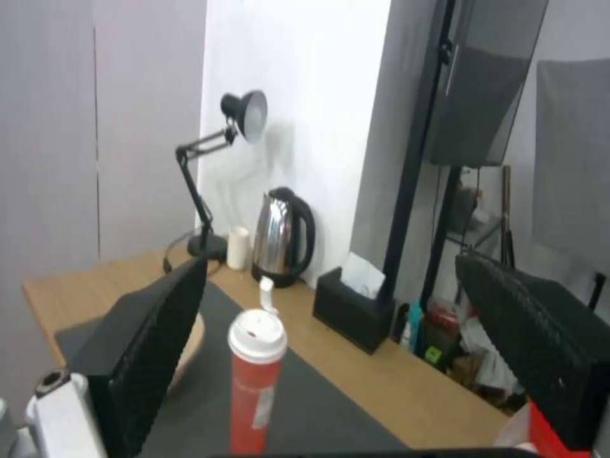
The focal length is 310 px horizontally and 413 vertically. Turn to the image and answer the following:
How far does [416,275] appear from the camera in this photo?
1431 mm

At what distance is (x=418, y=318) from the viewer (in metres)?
1.166

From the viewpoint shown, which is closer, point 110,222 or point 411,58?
point 411,58

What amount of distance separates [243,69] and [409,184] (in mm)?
726

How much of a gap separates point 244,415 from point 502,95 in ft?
3.811

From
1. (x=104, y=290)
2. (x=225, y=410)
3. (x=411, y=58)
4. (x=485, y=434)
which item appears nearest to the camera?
(x=225, y=410)

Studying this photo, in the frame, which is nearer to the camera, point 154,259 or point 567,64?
point 154,259

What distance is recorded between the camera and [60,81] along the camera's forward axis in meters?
1.121

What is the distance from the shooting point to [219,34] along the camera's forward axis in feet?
4.172

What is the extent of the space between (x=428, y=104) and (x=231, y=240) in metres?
0.694

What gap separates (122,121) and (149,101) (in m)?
0.122

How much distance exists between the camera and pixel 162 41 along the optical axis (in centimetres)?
125.4

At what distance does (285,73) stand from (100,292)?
0.757 meters

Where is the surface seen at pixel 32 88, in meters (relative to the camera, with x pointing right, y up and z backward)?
(-0.969, 0.380, -1.083)

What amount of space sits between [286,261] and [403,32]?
0.628m

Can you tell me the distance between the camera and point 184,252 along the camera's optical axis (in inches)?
43.30

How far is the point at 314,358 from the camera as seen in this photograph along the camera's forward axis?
0.785 m

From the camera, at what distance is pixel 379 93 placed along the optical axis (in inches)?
34.38

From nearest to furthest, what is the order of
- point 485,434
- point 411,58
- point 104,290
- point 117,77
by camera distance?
point 485,434 → point 104,290 → point 411,58 → point 117,77

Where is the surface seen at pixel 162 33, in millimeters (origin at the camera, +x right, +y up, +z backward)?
(-582, 604, -1248)

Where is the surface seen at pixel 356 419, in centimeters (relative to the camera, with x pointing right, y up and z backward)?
(10.8, -30.2, -65.5)

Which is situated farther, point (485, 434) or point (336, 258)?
point (336, 258)

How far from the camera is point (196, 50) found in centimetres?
133.2
